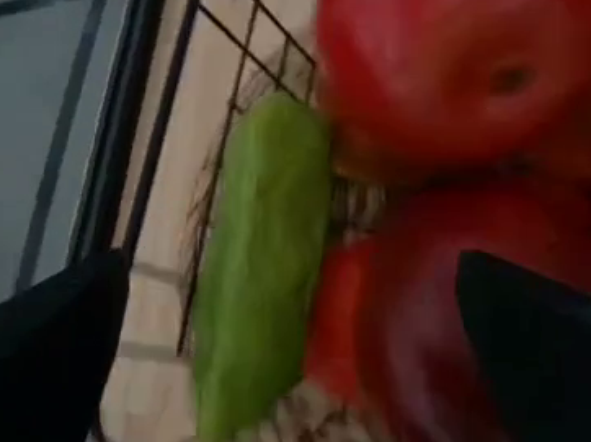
Prompt: When shrinking the frame from the right edge only, which survives the crop longest, the green cucumber at (260, 263) or the red apple at (466, 20)?
Response: the green cucumber

Prompt: If the image were rotated 180 degrees, which side would the red apple at (466, 20) be on, right or left?
Response: left

